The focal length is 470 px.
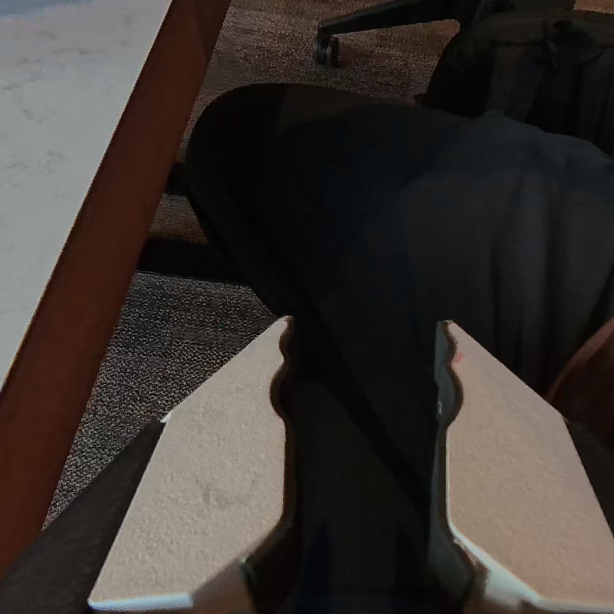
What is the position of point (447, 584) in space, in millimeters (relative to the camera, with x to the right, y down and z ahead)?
(22, 45, 68)

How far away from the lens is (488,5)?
0.99 m

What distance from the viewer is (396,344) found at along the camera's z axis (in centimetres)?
22.0

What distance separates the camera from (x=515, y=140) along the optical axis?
10.21 inches

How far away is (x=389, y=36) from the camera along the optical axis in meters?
1.28

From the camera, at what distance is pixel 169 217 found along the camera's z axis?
100.1 centimetres

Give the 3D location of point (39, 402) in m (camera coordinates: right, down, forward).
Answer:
(-0.062, 0.024, 0.119)

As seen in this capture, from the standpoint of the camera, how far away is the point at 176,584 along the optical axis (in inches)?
2.48

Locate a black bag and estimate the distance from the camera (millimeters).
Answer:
(544, 73), 581 millimeters

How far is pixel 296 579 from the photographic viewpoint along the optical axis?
0.07m

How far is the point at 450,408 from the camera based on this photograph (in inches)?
3.94
